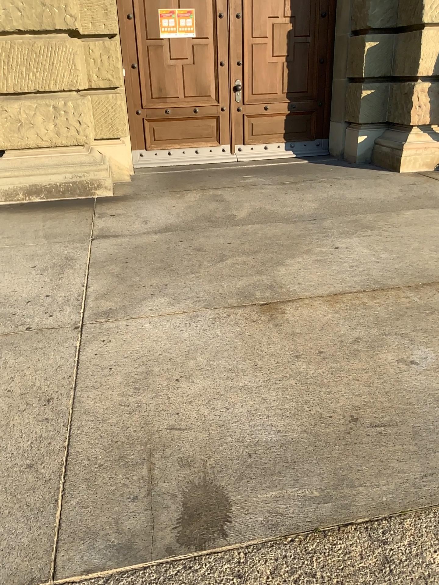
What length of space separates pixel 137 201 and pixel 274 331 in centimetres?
267

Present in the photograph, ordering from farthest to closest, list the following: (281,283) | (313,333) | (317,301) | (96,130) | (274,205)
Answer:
1. (96,130)
2. (274,205)
3. (281,283)
4. (317,301)
5. (313,333)

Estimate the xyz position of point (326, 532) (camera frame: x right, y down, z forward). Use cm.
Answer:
(29, 67, 131)

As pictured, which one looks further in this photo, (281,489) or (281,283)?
(281,283)

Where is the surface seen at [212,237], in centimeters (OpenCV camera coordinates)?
(-4, -36, 358)

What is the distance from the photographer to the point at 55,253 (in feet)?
11.1

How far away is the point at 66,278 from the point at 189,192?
2.13 m

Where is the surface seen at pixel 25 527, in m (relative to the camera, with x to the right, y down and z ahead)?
(-0.54, 0.67, 1.35)

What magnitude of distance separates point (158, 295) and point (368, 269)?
50.5 inches

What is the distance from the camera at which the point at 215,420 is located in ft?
5.72

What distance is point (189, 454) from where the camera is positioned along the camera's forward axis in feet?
5.21

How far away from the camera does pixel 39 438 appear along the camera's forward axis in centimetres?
167

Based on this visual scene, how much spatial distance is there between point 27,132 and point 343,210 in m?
3.04

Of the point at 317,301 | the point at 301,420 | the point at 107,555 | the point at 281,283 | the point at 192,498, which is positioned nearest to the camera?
the point at 107,555

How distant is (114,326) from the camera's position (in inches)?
94.6

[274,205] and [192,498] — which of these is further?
[274,205]

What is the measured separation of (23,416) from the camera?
5.87 feet

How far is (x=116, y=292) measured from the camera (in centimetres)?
277

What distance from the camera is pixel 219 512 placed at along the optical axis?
1375 mm

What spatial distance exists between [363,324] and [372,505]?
110 centimetres

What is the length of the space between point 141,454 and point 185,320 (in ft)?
3.08

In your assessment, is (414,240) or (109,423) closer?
(109,423)

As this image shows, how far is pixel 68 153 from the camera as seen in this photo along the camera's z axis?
4734 millimetres
